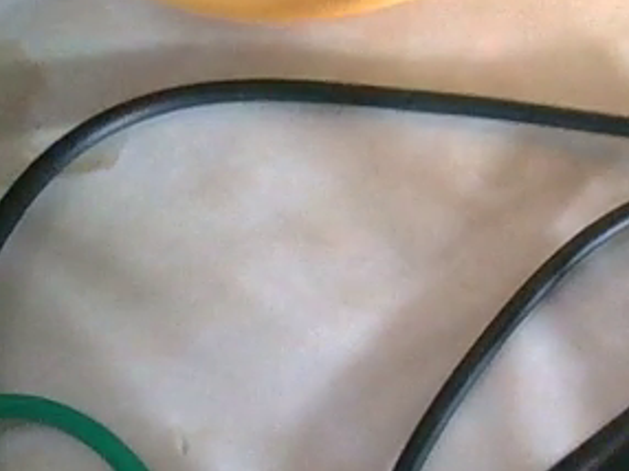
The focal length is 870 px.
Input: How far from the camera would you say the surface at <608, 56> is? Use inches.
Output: 5.2 inches.
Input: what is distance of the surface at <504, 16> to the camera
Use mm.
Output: 134 millimetres.
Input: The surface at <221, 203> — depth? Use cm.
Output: 12.1 centimetres.
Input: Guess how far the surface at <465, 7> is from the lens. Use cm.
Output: 13.4 centimetres.
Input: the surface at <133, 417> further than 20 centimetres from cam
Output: Nope.
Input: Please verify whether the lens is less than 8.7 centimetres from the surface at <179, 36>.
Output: Nope.
